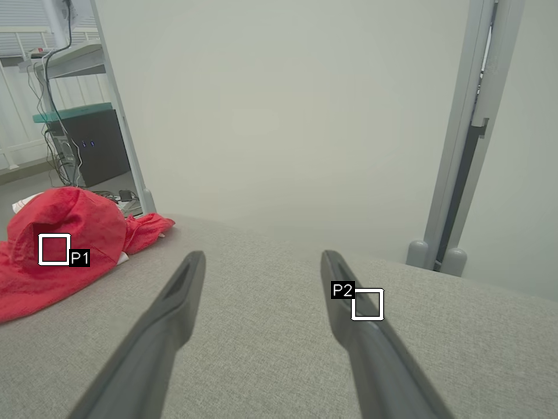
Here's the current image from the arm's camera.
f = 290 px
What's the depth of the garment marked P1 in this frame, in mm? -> Looks like 311 mm.
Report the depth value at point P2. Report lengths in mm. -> Around 81 mm.
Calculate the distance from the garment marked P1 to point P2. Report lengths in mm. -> About 370 mm.
